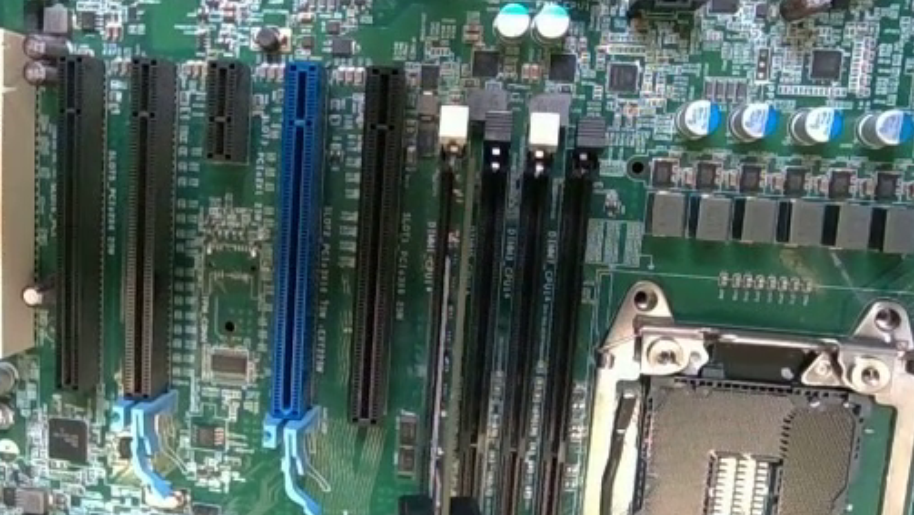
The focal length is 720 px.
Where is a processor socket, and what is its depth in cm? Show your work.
Location: (747, 486)
Edge pixels: (587, 446), (911, 487)
Size in the image = √((911 - 587)² + (487 - 446)²) = 327 px
Actual size ≈ 7.9 cm
Depth = focal length · actual size / size in the image = 720 · 7.9 / 327 = 17.4 cm
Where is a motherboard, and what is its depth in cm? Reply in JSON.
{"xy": [218, 266], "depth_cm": 19.5}
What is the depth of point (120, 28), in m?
0.192
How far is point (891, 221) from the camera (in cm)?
16.5
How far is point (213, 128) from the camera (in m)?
0.181
